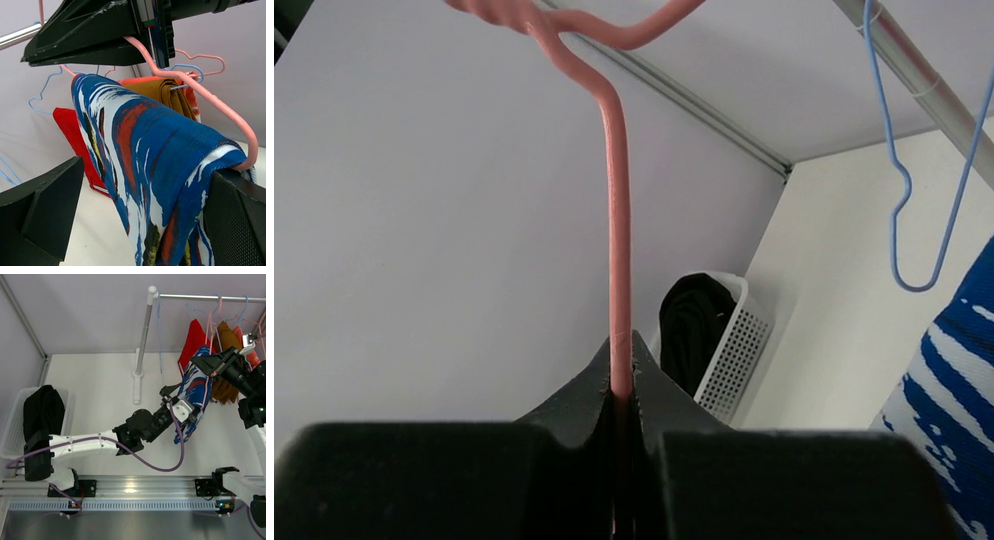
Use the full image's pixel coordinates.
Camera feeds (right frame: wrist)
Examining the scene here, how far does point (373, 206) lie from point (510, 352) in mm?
363

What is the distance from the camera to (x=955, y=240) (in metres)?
0.552

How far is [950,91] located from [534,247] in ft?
2.259

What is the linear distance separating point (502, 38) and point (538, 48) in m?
0.065

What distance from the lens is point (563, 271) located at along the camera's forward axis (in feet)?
2.914

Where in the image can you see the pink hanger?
[616, 225]

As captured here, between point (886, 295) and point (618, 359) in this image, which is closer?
point (618, 359)

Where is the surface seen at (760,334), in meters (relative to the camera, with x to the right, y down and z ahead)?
(0.220, 0.106, 0.766)

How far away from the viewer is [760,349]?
0.775 m

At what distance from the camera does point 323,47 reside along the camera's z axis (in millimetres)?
730

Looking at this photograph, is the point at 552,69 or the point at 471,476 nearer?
the point at 471,476

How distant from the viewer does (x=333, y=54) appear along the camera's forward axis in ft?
2.413

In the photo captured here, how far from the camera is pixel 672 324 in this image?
746mm

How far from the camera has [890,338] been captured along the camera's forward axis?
0.572m

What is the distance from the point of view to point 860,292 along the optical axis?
0.647 meters

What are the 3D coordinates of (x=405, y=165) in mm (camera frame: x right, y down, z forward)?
(-410, -193, 783)

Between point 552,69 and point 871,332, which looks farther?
point 552,69

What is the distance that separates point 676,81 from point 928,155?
0.485 m
